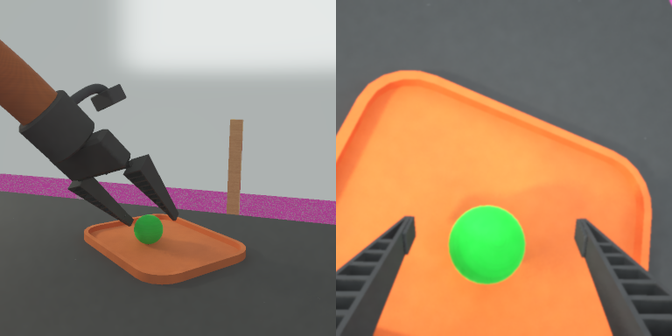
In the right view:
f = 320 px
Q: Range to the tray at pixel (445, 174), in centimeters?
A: I'd estimate 21.6 cm.
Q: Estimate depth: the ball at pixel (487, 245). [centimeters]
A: About 16.4 cm.
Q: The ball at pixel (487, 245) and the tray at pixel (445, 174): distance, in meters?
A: The distance is about 0.070 m.
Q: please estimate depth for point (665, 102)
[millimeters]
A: Maybe 316 mm.
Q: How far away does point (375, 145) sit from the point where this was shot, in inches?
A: Maybe 8.1 in.
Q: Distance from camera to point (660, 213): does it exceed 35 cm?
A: Nope
